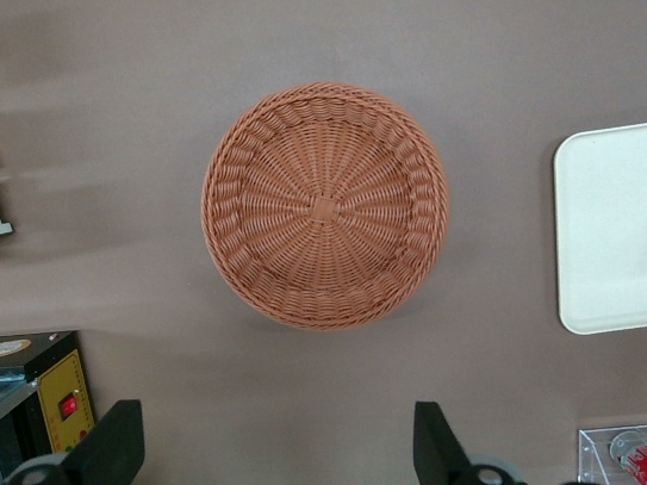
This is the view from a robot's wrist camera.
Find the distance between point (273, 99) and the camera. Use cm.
Roughly 52.5 cm
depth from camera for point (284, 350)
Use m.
Roughly 0.639 m
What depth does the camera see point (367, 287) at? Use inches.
Roughly 23.5 in
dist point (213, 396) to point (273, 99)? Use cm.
Roughly 41.5 cm
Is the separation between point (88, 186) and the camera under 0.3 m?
Nope
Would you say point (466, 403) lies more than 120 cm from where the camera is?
Nope
